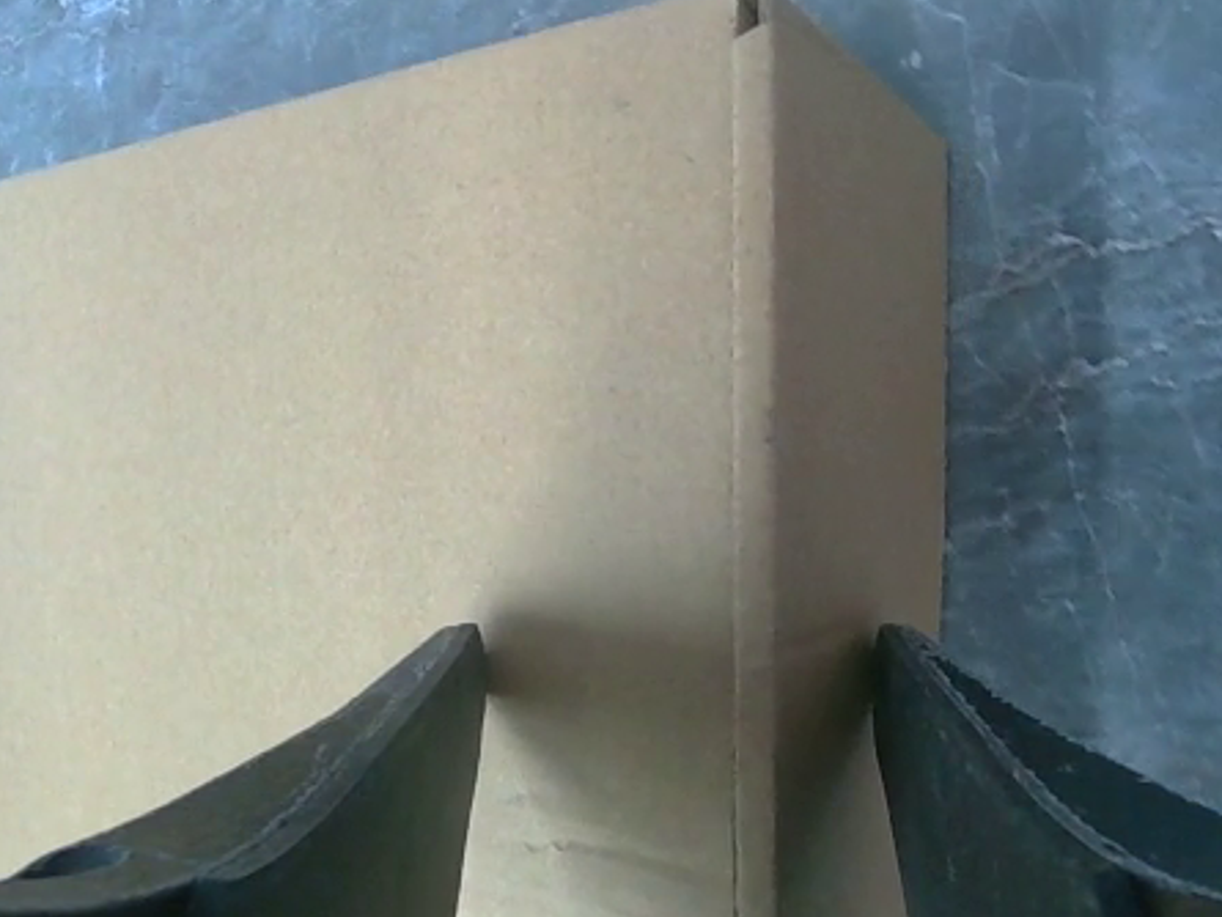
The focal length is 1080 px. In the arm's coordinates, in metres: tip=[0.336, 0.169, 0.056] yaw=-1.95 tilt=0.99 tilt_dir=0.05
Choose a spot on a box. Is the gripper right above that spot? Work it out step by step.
Box: at (539, 336)
Spot straight below the gripper: (681, 652)
Error right in the picture ≈ -0.008 m
Error up in the picture ≈ 0.042 m
Picture right, in the arm's axes = (cos(yaw), sin(yaw)) = (cos(-1.95), sin(-1.95)) = (-0.370, -0.929)
Picture up, in the arm's axes = (-sin(yaw), cos(yaw)) = (0.929, -0.370)
Move = error right * picture right + error up * picture up = -0.008 * (-0.370, -0.929) + 0.042 * (0.929, -0.370) = (0.042, -0.008) m
New position = tip + move = (0.336, 0.169) + (0.042, -0.008) = (0.378, 0.161) m
Length of the move = sqrt(0.042^2 + (-0.008)^2) = 0.043 m
Lined up (within 0.02 m)? 0.043 >= 0.02, so no
